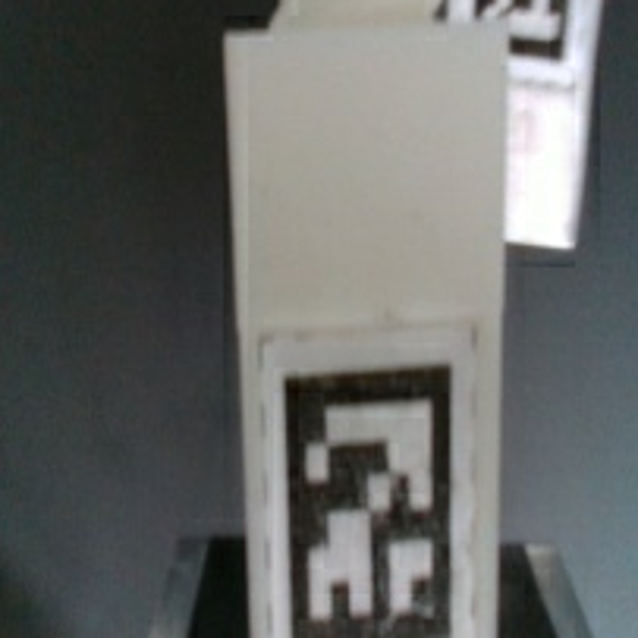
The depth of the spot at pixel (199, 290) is 0.134 m.
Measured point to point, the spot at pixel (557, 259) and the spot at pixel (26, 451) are 0.148 m apart.
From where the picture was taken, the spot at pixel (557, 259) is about 0.131 m away.
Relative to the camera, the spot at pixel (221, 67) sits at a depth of 0.127 m.
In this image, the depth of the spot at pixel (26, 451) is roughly 0.140 m.
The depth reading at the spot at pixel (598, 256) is 0.131 m.
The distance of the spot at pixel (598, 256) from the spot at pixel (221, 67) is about 0.102 m.
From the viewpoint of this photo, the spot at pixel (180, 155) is 0.130 m away.
